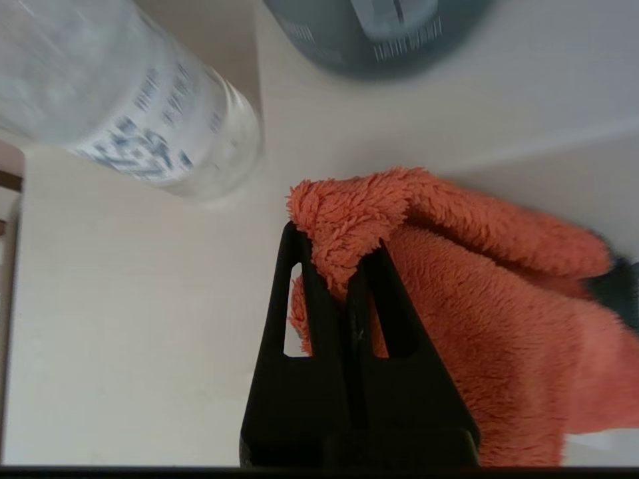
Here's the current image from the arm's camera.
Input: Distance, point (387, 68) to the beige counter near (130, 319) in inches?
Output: 7.8 inches
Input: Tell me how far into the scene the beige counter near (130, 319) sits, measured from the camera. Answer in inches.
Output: 9.8 inches
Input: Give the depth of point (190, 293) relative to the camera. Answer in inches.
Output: 9.4 inches
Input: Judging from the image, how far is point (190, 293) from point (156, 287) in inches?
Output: 1.0 inches
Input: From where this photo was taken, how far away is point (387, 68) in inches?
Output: 6.2 inches
